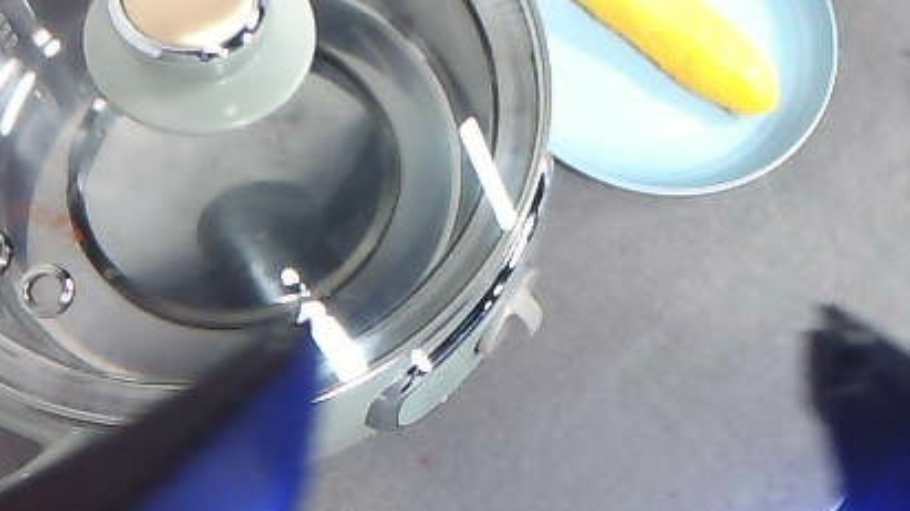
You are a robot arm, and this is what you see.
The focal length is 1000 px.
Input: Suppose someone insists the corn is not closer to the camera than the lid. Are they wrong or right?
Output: right
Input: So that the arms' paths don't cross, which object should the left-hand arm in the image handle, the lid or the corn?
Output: the lid
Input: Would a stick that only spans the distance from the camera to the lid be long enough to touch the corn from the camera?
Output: no
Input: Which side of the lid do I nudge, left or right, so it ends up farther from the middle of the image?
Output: right
